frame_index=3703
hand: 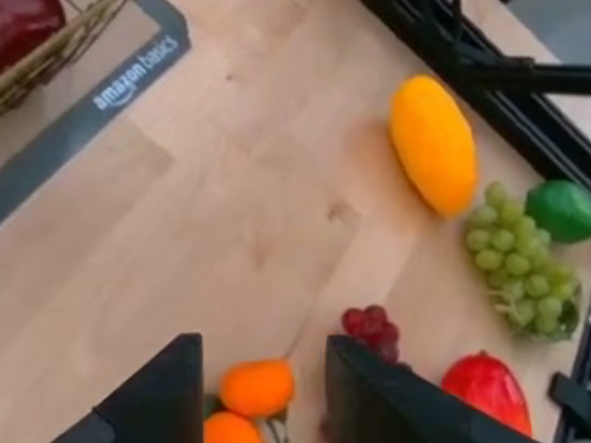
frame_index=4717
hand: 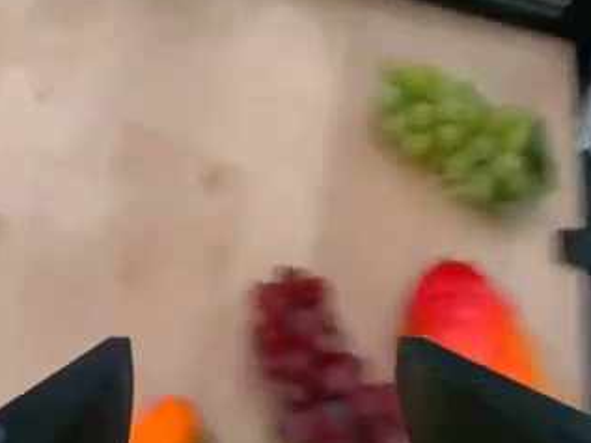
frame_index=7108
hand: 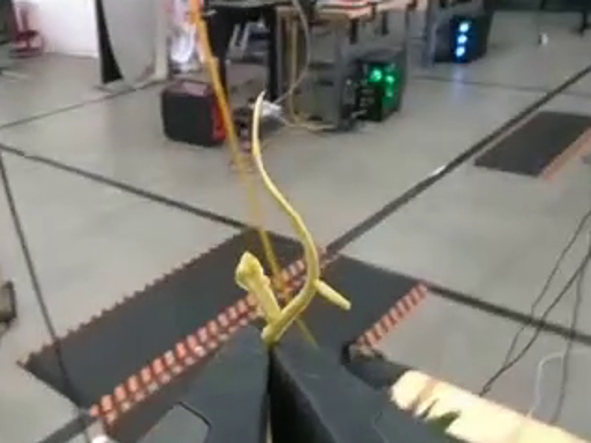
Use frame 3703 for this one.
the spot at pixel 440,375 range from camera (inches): 18
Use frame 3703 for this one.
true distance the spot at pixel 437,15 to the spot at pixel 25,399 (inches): 20
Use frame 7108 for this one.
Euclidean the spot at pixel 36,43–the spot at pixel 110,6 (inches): 61
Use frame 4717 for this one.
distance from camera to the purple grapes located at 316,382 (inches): 12
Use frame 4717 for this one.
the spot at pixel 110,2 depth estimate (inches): 18
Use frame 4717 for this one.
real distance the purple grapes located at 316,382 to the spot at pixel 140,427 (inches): 4
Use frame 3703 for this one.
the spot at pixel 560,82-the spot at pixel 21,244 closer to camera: spot at pixel 21,244
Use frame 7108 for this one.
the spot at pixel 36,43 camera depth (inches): 251
